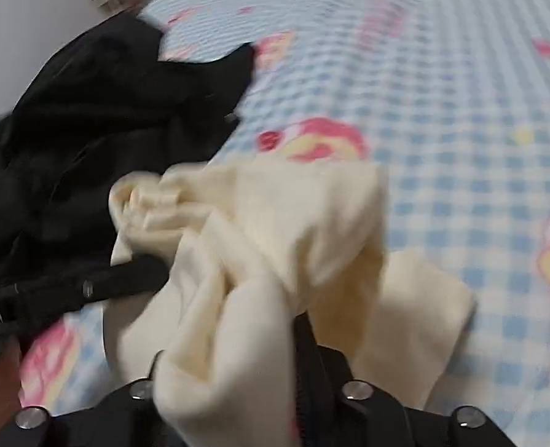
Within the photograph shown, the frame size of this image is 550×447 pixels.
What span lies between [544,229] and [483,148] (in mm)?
102

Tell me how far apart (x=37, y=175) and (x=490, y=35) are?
0.60 meters

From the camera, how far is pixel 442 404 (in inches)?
7.21

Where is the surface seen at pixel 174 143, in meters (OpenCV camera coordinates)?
(-0.115, -0.093, 0.420)

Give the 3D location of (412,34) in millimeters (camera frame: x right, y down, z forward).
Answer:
(207, -274, 479)

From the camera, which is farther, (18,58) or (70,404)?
(18,58)

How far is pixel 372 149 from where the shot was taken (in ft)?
1.16

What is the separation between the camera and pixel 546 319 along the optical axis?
18.4 cm

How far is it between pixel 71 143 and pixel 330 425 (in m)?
0.43

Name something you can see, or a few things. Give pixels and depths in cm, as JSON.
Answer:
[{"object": "bed", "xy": [462, 79], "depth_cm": 36.6}]

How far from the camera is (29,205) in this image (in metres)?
0.36

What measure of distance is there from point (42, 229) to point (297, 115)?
32.5 cm

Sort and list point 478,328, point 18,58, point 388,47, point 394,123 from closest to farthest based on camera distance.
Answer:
point 478,328
point 394,123
point 388,47
point 18,58

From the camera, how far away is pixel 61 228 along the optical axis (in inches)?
14.02

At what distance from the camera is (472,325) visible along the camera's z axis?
0.21 meters

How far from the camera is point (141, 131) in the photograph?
16.19 inches

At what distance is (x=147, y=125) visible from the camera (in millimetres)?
419

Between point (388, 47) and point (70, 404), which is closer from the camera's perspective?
point (70, 404)
